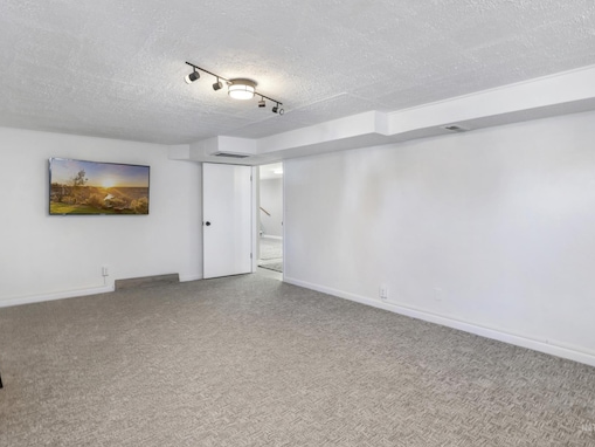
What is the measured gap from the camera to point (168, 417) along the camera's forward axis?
227 centimetres

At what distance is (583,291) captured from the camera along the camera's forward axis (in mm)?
3097

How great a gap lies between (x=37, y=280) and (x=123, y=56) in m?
3.82

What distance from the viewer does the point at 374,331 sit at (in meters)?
3.82

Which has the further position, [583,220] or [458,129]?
[458,129]

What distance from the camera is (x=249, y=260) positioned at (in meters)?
6.94

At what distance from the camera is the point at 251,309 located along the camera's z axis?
4.55m

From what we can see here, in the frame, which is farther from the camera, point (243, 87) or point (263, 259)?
point (263, 259)

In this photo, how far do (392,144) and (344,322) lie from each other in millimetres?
2236

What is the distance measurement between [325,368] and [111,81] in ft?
9.49

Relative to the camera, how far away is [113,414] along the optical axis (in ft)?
7.48

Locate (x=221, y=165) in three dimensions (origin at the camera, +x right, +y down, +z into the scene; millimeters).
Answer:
(-1373, -1048, 6418)

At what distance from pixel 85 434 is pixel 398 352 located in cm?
244

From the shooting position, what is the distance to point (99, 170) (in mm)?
5060

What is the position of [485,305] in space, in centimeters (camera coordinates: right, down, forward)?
(192, 84, 372)

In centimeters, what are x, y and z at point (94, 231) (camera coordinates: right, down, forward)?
(-298, 11, 520)

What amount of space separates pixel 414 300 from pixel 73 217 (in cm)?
472

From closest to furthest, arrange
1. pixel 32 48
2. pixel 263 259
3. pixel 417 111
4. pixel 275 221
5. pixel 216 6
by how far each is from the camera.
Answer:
pixel 216 6, pixel 32 48, pixel 417 111, pixel 263 259, pixel 275 221

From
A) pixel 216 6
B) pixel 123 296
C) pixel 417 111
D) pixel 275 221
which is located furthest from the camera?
pixel 275 221

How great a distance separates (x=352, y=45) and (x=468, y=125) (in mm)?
1866

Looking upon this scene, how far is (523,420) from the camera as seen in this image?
7.44 feet

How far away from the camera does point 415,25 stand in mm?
2004

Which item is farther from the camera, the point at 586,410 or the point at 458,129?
the point at 458,129
